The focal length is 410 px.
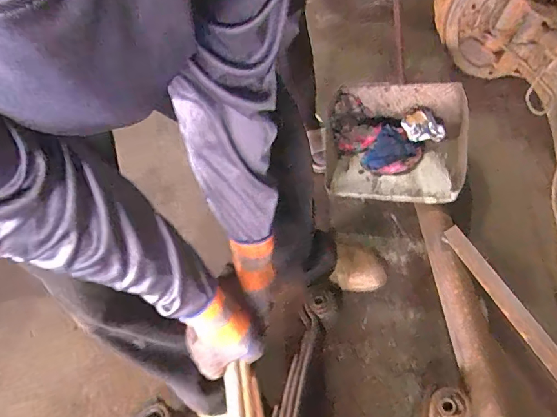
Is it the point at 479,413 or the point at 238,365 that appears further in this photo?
the point at 479,413

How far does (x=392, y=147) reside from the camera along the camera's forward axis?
1009mm

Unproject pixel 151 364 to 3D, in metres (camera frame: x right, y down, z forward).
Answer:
(-0.191, 0.244, 0.676)

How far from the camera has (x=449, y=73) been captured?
1.195 m

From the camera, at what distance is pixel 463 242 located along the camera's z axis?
2.626ft

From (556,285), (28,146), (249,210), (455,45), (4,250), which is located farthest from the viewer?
(455,45)

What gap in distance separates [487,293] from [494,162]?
51.2cm

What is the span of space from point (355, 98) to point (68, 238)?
857 millimetres

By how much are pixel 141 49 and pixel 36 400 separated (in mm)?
1012

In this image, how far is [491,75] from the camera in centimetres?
113.3

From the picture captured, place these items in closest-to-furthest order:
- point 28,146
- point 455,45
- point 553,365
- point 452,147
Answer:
1. point 28,146
2. point 553,365
3. point 452,147
4. point 455,45

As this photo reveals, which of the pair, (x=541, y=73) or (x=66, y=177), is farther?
(x=541, y=73)

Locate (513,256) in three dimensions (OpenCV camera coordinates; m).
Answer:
(0.594, 0.121, 0.953)

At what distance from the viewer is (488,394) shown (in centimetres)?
64.1

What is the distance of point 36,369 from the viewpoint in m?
1.022

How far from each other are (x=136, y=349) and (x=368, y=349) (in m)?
0.431

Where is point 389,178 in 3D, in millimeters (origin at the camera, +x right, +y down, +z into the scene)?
(270, -71, 959)

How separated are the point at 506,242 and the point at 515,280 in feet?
0.420

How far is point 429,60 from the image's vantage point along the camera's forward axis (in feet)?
4.018

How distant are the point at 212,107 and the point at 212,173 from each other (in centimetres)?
8.4

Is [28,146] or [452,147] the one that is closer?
[28,146]

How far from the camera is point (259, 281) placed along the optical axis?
0.553 metres

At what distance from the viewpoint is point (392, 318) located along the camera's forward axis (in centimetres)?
84.7
